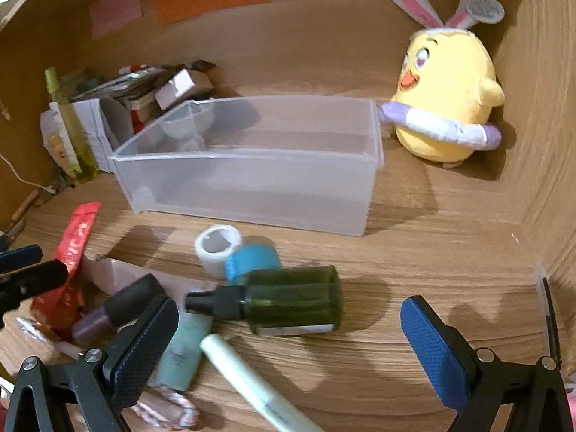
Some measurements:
<question>If this photo were rotated 180 degrees, which would then sit nearer the bottom edge, the pale green tube or the dark green spray bottle at [284, 300]?</question>
<answer>The dark green spray bottle</answer>
<question>Counting pixel rows from the top of the image, which of the pale green tube or the dark green spray bottle at [284, 300] has the lower row index?</question>
<answer>The dark green spray bottle</answer>
